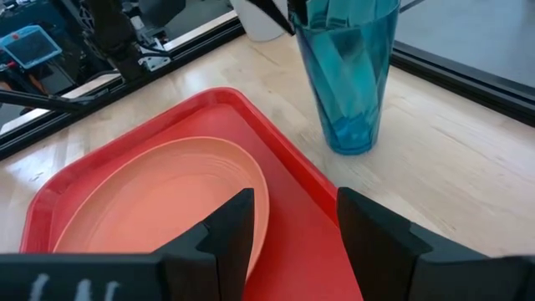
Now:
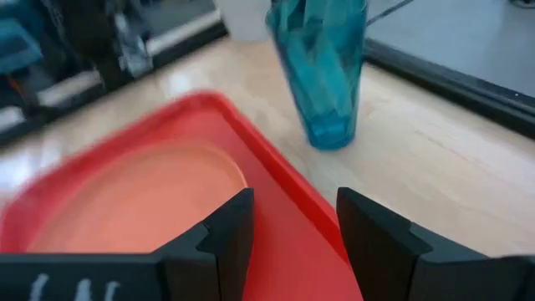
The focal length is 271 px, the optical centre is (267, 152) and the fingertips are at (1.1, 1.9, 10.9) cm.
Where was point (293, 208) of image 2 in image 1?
[309, 200]
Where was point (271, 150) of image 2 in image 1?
[286, 143]
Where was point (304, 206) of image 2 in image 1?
[319, 198]
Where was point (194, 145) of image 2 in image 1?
[210, 140]
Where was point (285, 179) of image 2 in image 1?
[301, 172]
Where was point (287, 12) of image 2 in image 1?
[312, 10]
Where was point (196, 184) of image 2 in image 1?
[212, 178]
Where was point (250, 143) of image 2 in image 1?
[265, 137]
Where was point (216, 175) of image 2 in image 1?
[232, 168]
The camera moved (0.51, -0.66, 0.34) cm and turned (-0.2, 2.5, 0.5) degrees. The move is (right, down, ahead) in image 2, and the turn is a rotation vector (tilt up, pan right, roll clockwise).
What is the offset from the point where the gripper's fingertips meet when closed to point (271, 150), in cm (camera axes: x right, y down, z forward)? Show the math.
Same point in image 1: (286, 143)
Lens distortion: small
With the camera's turn undone = (286, 143) rotated by (0.2, -2.5, -0.5) degrees = (274, 142)
Parallax in y = 142 - 150 = -8 px, too small to triangulate
Estimated depth ~ 31.5 cm
Right of the camera = (x - centre x) * depth / focal length = (271 - 267) * 31.5 / 271 = 0.5 cm
Down from the camera = (y - centre y) * depth / focal length = (150 - 152) * 31.5 / 271 = -0.2 cm
From the fingertips = (right, down, depth) - fingertips = (0.5, -0.2, 31.5) - (1.1, 1.9, 10.9) = (-0.6, -2.1, 20.6) cm
Between the fingers? no
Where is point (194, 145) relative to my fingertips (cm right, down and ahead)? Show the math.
Same point in image 1: (210, 140)
Lens distortion: small
With the camera's turn undone = (210, 140) rotated by (0.2, -2.5, -0.5) degrees = (197, 139)
Parallax in y = 139 - 145 = -6 px, too small to triangulate
Estimated depth ~ 34.4 cm
Right of the camera = (x - centre x) * depth / focal length = (194 - 267) * 34.4 / 271 = -9.3 cm
Down from the camera = (y - centre y) * depth / focal length = (145 - 152) * 34.4 / 271 = -0.9 cm
From the fingertips = (right, down, depth) - fingertips = (-9.3, -0.9, 34.4) - (1.1, 1.9, 10.9) = (-10.4, -2.8, 23.5) cm
Between the fingers? no
